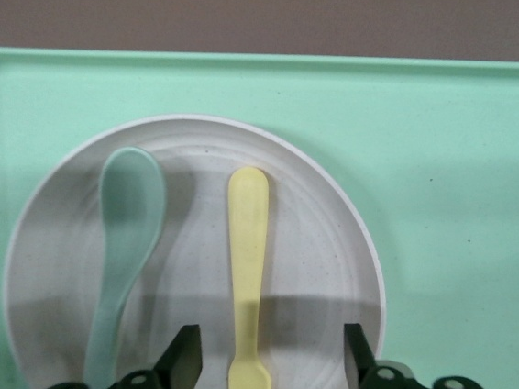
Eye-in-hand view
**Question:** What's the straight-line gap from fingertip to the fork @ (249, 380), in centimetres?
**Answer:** Approx. 5.3 centimetres.

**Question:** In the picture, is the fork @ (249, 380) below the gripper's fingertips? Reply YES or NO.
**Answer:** YES.

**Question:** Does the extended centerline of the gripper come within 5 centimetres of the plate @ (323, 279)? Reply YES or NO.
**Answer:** YES.

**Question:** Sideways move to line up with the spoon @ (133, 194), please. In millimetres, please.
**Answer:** 74 millimetres left.

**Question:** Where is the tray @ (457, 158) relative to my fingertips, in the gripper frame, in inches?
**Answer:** 3.8 inches right, 3.3 inches up, 1.3 inches forward.

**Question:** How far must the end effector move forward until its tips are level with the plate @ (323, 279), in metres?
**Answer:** Approx. 0.036 metres.

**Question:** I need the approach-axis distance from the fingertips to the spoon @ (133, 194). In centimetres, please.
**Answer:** Approx. 3.0 centimetres.

